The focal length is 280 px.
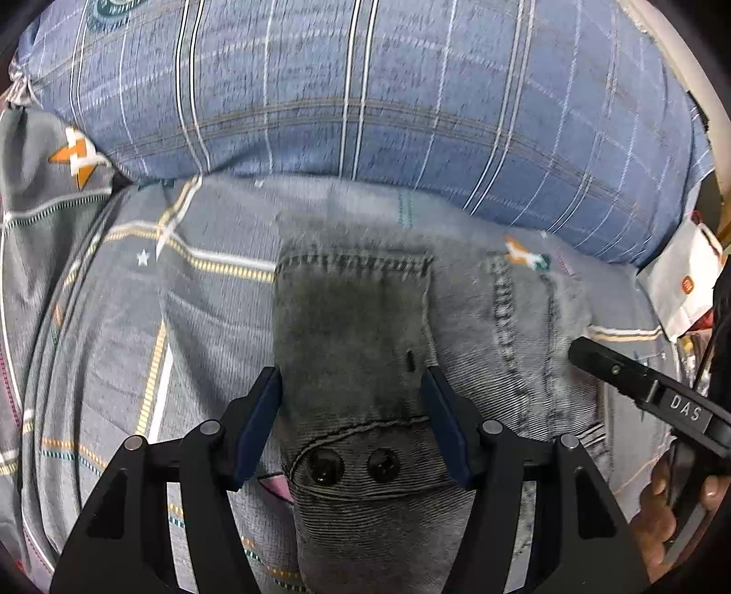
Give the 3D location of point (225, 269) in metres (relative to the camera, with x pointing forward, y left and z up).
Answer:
(0.185, 0.090, 0.021)

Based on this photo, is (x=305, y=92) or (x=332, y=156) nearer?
(x=305, y=92)

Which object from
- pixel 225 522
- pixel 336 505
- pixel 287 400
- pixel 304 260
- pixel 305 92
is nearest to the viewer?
pixel 225 522

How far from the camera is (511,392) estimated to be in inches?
4.79

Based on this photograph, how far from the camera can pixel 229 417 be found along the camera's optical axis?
77mm

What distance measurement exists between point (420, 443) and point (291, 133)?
0.822ft

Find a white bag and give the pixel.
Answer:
(681, 279)

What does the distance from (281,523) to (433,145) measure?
310 millimetres

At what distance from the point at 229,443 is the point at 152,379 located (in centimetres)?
12.0

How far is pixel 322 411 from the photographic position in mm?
106

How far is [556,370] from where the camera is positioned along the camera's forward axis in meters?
0.133

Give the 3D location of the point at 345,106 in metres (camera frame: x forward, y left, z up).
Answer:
(0.200, 0.006, 0.164)

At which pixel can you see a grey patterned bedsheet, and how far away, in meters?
[206,311], 0.155 meters

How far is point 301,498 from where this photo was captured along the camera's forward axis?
88mm

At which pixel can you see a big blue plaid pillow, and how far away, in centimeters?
(366, 92), 19.1 centimeters

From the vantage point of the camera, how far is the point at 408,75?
0.590 ft

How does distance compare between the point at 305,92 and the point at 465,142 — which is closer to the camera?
the point at 305,92

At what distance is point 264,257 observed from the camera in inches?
7.73

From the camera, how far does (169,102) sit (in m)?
0.165
